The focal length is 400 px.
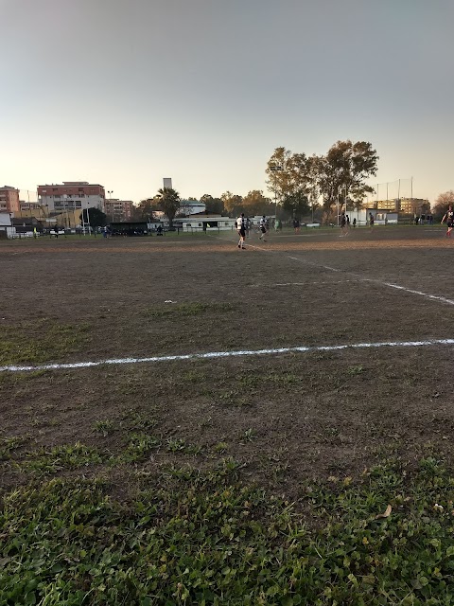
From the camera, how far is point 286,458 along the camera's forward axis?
2.44 meters

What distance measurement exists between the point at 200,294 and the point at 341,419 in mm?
5566

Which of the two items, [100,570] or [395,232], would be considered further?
[395,232]

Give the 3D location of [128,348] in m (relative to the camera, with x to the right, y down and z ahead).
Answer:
(-1.13, 0.52, 4.61)

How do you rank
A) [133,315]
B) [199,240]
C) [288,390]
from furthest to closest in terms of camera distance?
[199,240] → [133,315] → [288,390]

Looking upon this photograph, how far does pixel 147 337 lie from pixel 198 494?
122 inches

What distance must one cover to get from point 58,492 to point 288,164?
7262cm

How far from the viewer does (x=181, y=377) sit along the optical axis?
370cm

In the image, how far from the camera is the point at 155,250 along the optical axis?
23.0m

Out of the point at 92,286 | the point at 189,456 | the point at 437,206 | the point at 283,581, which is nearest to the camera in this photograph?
the point at 283,581

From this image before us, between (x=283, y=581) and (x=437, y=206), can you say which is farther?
(x=437, y=206)

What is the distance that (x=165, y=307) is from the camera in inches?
271

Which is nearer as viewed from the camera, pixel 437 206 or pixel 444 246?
pixel 444 246

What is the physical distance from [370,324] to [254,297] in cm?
265

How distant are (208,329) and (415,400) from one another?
2.88m

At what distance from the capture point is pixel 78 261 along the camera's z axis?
1627cm

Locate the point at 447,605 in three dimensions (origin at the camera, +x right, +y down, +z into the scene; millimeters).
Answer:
(833, 1140, 1525)

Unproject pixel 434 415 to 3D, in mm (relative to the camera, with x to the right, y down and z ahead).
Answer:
(1488, 803, 2898)

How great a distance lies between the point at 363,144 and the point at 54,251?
5817 centimetres

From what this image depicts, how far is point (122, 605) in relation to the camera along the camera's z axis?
156cm

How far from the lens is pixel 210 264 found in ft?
45.9

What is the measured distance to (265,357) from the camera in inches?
166

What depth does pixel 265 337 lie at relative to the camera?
496cm
